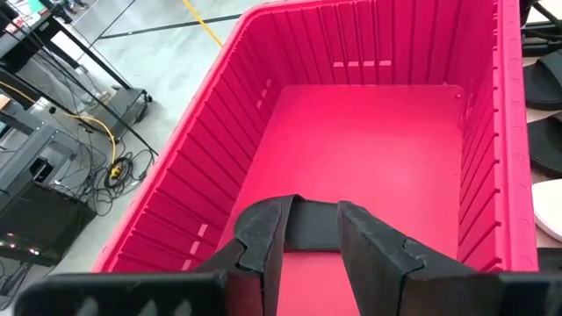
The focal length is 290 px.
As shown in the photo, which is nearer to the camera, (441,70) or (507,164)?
(507,164)

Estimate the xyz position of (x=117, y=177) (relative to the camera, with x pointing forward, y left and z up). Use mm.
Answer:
(2407, 1414, -141)

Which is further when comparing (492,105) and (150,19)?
(150,19)

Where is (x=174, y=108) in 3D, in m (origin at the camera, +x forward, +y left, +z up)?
(2.715, 1.042, 0.506)

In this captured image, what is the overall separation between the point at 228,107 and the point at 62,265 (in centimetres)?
238.9

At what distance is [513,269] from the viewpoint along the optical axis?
0.217m

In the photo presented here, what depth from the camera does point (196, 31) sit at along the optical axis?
344.8 cm

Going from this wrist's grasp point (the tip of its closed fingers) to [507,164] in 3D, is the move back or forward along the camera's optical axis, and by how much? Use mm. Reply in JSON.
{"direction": "forward", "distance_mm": 149}

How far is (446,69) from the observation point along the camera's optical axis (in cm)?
53.0

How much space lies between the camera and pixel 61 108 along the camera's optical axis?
2.597 meters

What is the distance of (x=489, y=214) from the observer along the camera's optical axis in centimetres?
26.6

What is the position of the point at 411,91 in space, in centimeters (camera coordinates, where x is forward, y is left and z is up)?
(57.7, -26.2, 14.2)

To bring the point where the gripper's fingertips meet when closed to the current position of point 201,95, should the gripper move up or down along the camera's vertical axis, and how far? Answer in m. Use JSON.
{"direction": "up", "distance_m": 0.130}

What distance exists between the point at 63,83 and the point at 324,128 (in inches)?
121.45

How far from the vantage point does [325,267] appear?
1.496ft

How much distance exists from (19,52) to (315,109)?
2.774 m

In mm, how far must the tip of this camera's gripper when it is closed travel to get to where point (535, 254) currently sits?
222

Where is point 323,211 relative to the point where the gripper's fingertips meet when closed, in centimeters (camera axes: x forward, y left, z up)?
(37.2, -5.8, -6.7)

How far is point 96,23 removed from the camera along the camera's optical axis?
14.005 ft

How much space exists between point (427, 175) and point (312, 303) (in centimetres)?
28.2

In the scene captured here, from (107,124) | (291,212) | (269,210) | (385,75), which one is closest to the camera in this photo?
(269,210)

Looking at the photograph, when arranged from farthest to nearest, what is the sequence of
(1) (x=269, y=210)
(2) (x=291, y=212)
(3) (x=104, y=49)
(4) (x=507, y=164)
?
(3) (x=104, y=49)
(2) (x=291, y=212)
(4) (x=507, y=164)
(1) (x=269, y=210)

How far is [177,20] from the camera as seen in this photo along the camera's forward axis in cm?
378.8

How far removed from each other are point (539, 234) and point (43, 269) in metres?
2.899

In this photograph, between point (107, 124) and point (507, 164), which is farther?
point (107, 124)

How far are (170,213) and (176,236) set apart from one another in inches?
1.68

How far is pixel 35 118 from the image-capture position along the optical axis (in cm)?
221.0
